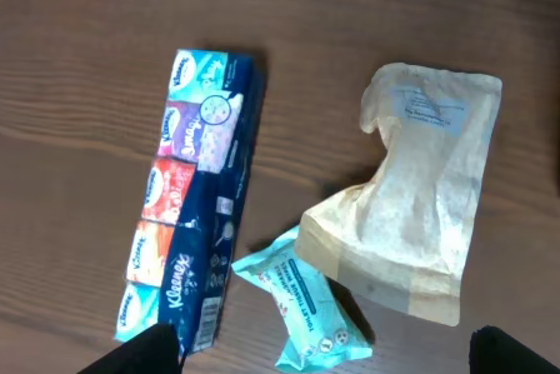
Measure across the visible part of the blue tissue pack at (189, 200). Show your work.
Physical size ≈ 8.6 cm
Opposite edges: (145, 192), (241, 211)
Size in the image = √((241 − 145)² + (211 − 192)²) = 98 px
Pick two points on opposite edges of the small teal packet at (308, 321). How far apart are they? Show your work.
Physical size ≈ 11.6 cm
Opposite edges: (265, 248), (334, 365)
Size in the image = √((334 − 265)² + (365 − 248)²) = 136 px
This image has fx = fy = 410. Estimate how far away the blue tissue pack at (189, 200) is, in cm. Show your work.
Distance from the camera = focal length × physical size ÷ size in the image = 410 × 8.6 ÷ 98 = 36.0 cm
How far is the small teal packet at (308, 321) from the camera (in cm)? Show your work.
Distance from the camera = focal length × physical size ÷ size in the image = 410 × 11.6 ÷ 136 = 35.0 cm
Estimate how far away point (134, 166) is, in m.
0.425
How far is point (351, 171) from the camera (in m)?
0.391
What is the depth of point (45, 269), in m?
0.425
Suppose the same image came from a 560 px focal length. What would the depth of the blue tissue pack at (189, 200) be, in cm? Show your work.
Distance from the camera = focal length × physical size ÷ size in the image = 560 × 8.6 ÷ 98 = 49.1 cm
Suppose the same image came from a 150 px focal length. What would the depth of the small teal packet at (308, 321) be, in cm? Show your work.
Distance from the camera = focal length × physical size ÷ size in the image = 150 × 11.6 ÷ 136 = 12.8 cm
